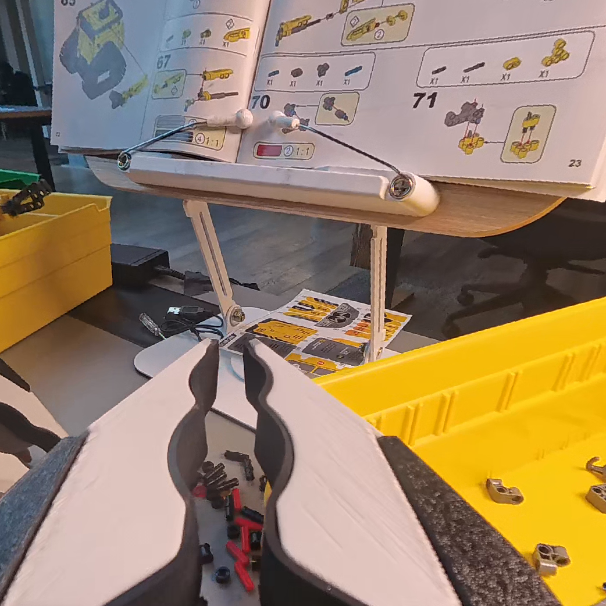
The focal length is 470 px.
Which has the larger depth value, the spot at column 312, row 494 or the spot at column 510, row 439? the spot at column 510, row 439
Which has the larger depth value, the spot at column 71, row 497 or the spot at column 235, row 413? the spot at column 235, row 413
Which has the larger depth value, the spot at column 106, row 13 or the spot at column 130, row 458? the spot at column 106, row 13
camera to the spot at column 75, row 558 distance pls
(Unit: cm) about 6.0 cm
